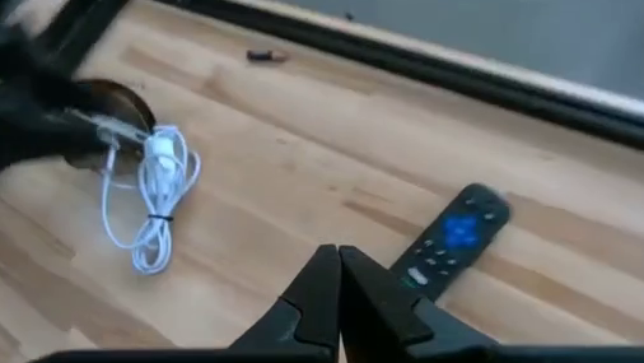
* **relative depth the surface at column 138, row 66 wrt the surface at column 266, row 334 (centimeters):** 43.5
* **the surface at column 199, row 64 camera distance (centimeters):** 47.5
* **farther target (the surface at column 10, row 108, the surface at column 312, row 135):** surface at column 312, row 135
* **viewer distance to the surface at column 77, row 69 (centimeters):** 51.7
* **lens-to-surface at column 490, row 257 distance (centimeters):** 33.1
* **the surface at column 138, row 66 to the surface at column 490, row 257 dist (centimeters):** 44.1
